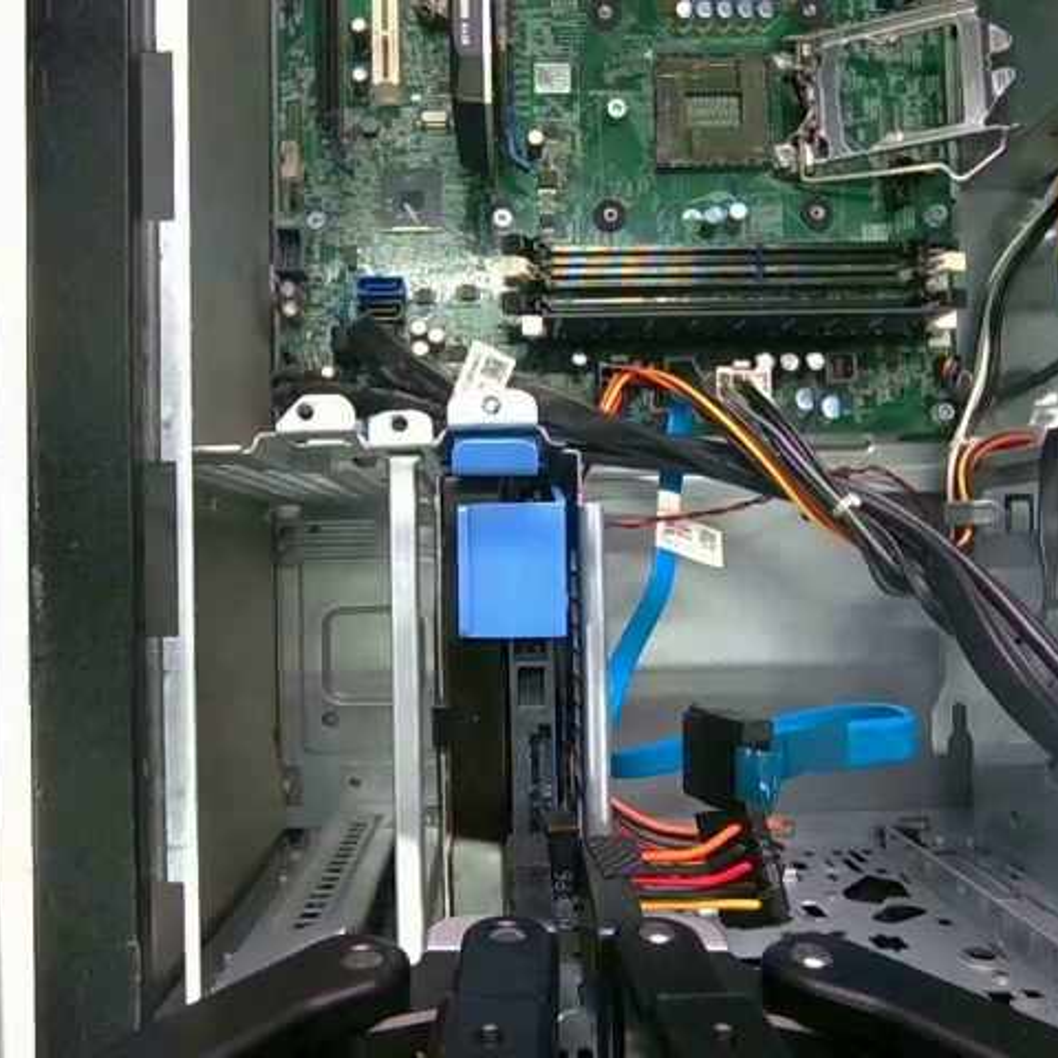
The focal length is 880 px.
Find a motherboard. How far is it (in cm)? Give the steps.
Pixel: (567, 186)
Opposite edges: (276, 218), (953, 218)
Apparent size = 953 - 276 = 677 px
Physical size ≈ 24.6 cm
Distance = focal length × physical size / apparent size = 880 × 24.6 / 677 = 32.0 cm
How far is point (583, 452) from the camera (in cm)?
25.5
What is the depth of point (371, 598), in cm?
32.3
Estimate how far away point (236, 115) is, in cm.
26.8
